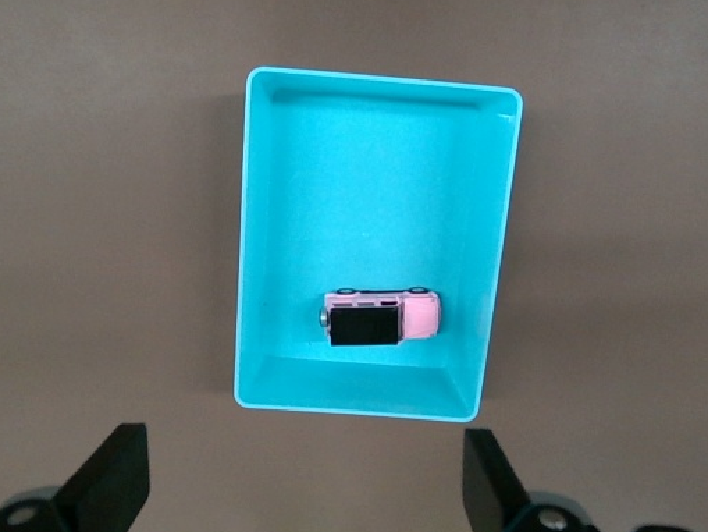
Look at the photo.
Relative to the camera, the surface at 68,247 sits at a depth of 57.9cm.
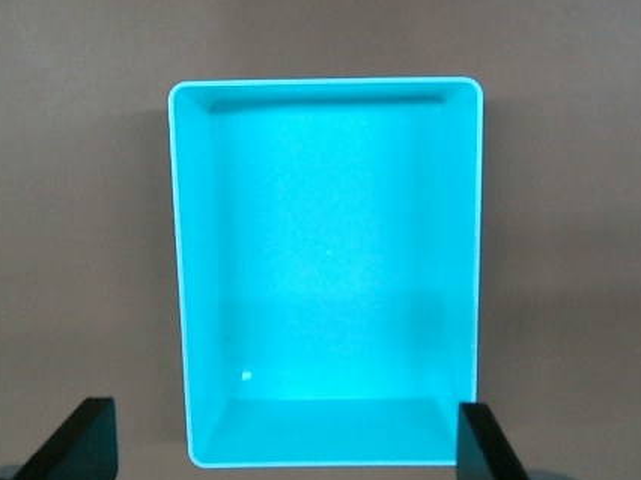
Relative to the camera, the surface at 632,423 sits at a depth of 57.7cm.
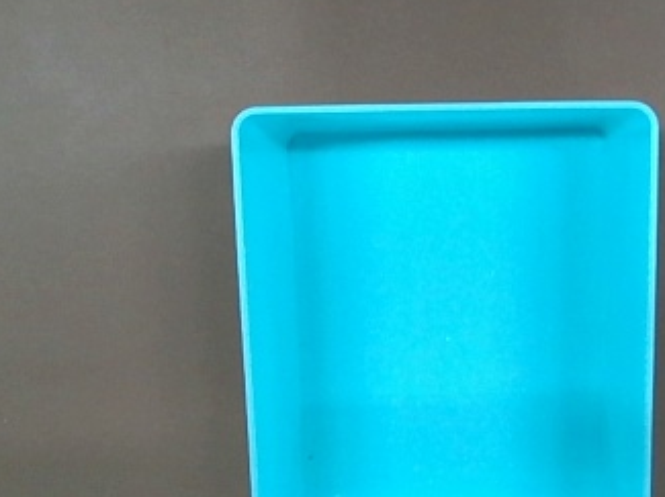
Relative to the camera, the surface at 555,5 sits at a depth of 51.1cm.
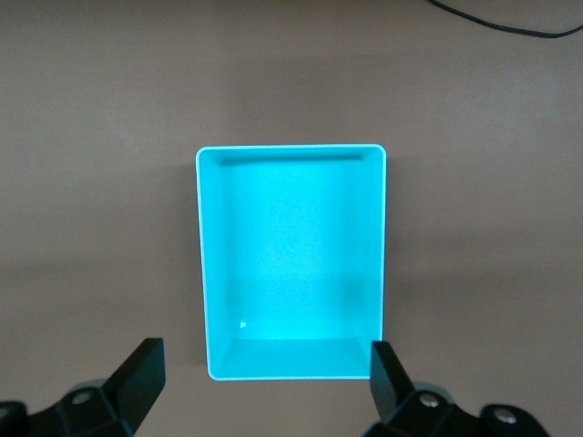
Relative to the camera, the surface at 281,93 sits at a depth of 52.1cm.
